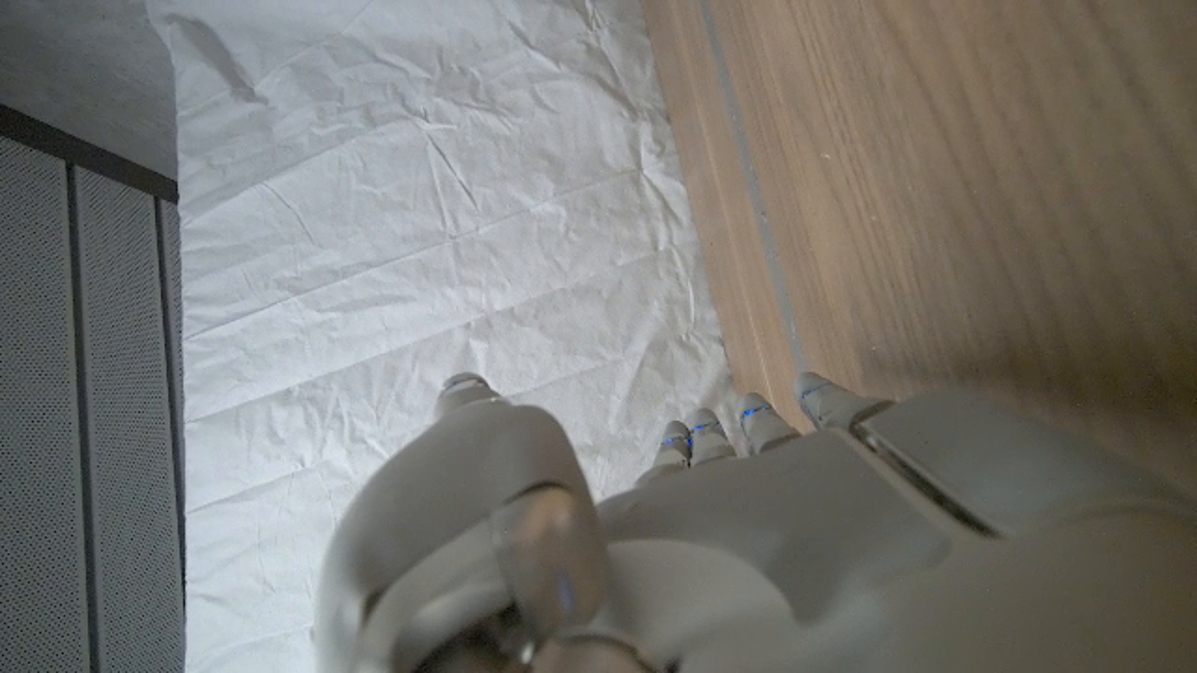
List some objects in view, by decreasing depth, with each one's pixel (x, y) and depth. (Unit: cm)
gray perforated panel: [128, 406]; 112.8 cm
white crumpled sheet: [382, 202]; 63.5 cm

